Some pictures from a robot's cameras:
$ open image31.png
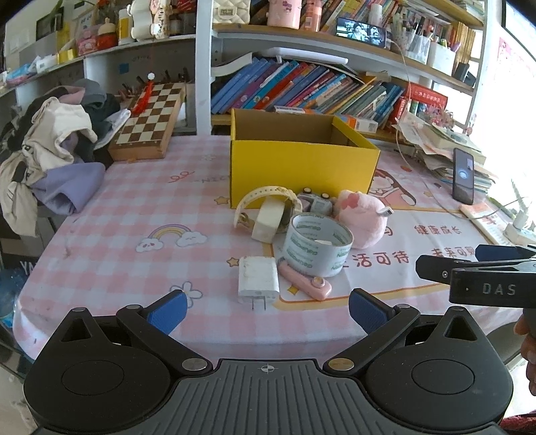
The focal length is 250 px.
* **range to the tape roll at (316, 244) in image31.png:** 26.8 centimetres
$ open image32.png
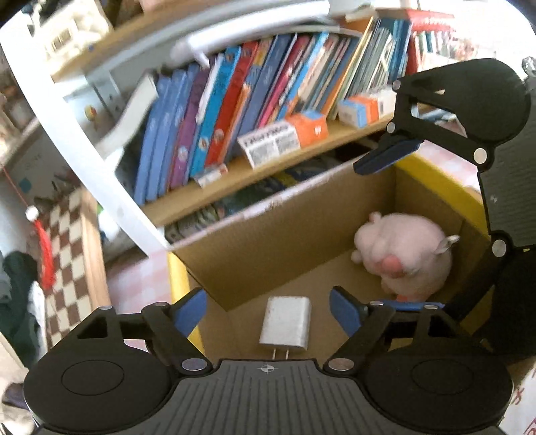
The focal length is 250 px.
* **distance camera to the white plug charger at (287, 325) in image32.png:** 22.0 centimetres
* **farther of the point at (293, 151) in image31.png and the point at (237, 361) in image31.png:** The point at (293, 151) in image31.png
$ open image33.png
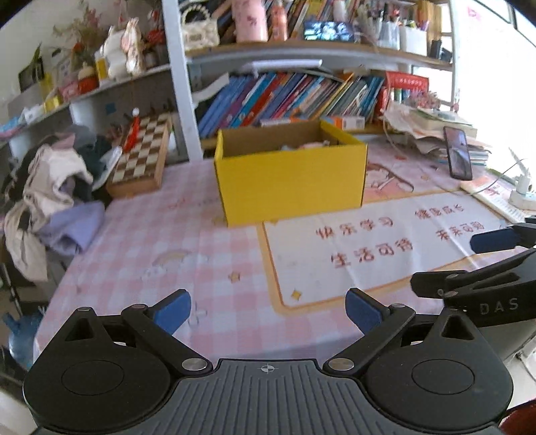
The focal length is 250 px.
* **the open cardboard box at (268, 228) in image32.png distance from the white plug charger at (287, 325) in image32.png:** 9.2 centimetres
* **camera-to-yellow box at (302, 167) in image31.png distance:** 36.0 centimetres
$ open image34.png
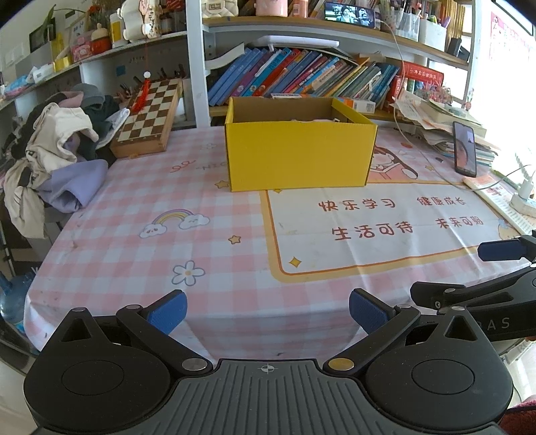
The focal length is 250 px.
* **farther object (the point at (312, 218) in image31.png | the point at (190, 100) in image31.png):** The point at (190, 100) in image31.png
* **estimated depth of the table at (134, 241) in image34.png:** 31.8 centimetres
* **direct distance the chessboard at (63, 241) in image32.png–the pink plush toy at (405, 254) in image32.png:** 45.0 centimetres
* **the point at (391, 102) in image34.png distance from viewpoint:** 71.5 centimetres
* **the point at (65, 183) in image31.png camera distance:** 34.1 centimetres
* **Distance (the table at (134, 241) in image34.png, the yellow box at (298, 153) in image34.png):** 27.5 centimetres
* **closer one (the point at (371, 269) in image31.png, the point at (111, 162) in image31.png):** The point at (371, 269) in image31.png
